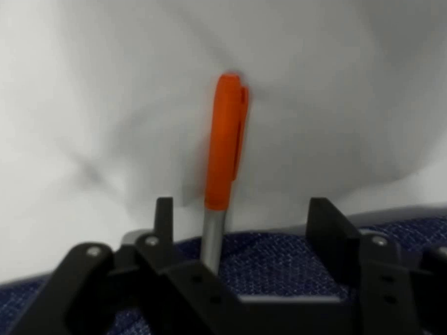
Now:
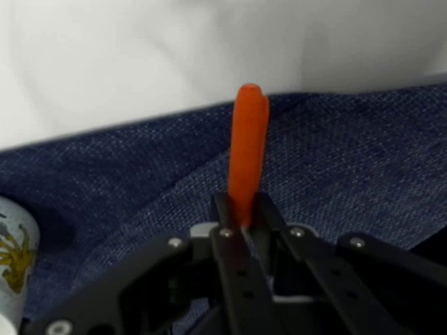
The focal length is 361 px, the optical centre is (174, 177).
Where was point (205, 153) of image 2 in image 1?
hidden
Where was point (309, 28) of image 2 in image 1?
[250, 173]
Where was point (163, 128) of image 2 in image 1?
hidden
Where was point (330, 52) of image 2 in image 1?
[274, 195]
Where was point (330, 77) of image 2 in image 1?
[277, 219]
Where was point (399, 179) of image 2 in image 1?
hidden
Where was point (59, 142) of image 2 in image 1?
out of view
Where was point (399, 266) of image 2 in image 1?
on the gripper
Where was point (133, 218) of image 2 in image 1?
out of view
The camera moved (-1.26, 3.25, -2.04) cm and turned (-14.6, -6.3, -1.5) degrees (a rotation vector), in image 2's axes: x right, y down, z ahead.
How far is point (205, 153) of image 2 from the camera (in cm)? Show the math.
In image 1: hidden, so can't triangulate
Depth: about 23.7 cm
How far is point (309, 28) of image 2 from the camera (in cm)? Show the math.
In image 1: (250, 173)
Lens distortion: small
Corrected for the turn = (250, 173) rotated by (14.6, 6.3, 1.5) degrees = (298, 80)
Disparity in y = 80 - 28 = 52 px
Pixels from centre = 80 - 177 = -97 px
Depth = (focal length * move down - pixels from centre * move ahead) / disparity = (361 * 3.25 - (-97) * (-2.04)) / 52 = (1173.25 - 197.88) / 52 = 975.37 / 52 = 18.8 cm
